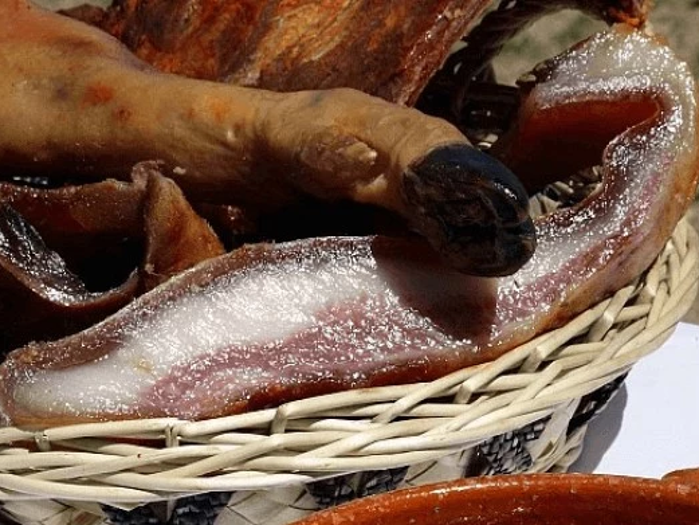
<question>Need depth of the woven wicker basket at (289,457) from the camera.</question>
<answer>Roughly 1.118 metres from the viewpoint.</answer>
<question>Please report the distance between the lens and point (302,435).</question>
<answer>It's about 1.117 metres away.</answer>
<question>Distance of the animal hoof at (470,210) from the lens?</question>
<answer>Somewhere near 1.123 metres.</answer>
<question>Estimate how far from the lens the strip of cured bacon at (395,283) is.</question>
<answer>1.172 metres.</answer>
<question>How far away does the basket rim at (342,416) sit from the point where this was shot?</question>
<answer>1.137 metres from the camera.</answer>
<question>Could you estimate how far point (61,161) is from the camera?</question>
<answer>Estimated at 1.285 metres.</answer>
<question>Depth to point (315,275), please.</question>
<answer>I'd estimate 1.163 metres.</answer>
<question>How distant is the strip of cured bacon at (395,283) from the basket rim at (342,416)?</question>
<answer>Somewhere around 0.077 metres.</answer>
